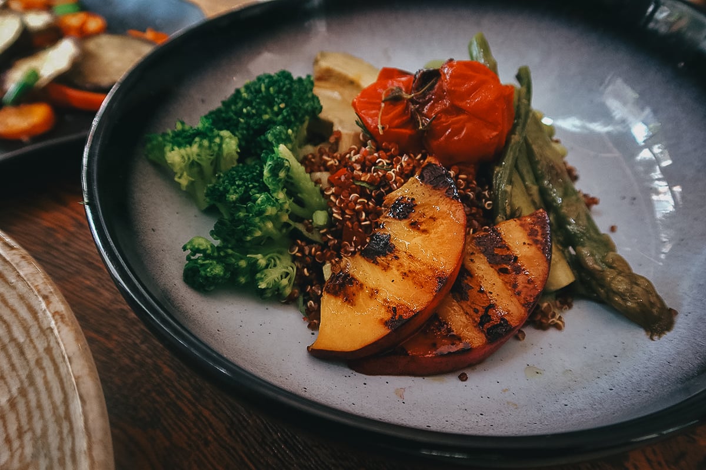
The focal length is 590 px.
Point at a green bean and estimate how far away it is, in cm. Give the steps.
Location: (512, 149)
Opposite edges: (495, 222), (528, 67)
Span in pixels = sqrt((528 - 495)**2 + (222 - 67)**2) = 158 px
Physical span ~ 5.8 cm
Distance = focal length * physical span / span in pixels = 590 * 5.8 / 158 = 21.7 cm
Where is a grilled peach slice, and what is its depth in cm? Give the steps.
Location: (396, 271)
Opposite edges: (336, 358), (452, 182)
Span in pixels = sqrt((452 - 336)**2 + (358 - 182)**2) = 211 px
Physical span ~ 6.4 cm
Distance = focal length * physical span / span in pixels = 590 * 6.4 / 211 = 17.9 cm
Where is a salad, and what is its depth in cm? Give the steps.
Location: (399, 211)
Opposite edges: (145, 147), (674, 312)
Span in pixels = sqrt((674 - 145)**2 + (312 - 147)**2) = 554 px
Physical span ~ 19.3 cm
Distance = focal length * physical span / span in pixels = 590 * 19.3 / 554 = 20.6 cm
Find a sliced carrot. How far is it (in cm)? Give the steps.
Location: (73, 96)
Opposite edges: (43, 90), (102, 102)
Span in pixels = sqrt((102 - 43)**2 + (102 - 90)**2) = 60 px
Physical span ~ 3.1 cm
Distance = focal length * physical span / span in pixels = 590 * 3.1 / 60 = 30.5 cm
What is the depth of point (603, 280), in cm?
20.1
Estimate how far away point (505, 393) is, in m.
0.175
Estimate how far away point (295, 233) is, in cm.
21.1
